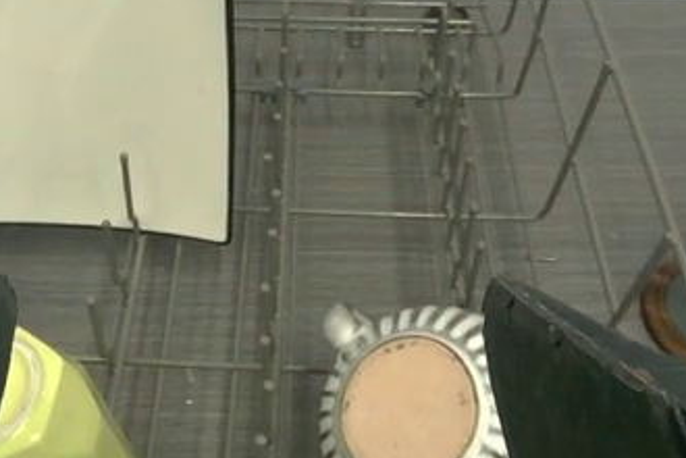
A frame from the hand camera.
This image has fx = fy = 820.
Relative to the hand, does the square plate near (17,13) fall on the left or right?
Answer:
left
how far in front of the tool tip is the square plate near (17,13), along the approach
Measure in mm. Just the number.
Answer:
237
